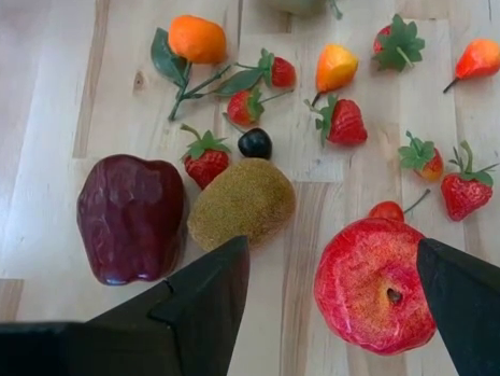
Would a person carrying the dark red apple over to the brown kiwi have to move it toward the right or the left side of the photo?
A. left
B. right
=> B.
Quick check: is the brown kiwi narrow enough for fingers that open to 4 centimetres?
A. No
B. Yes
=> A.
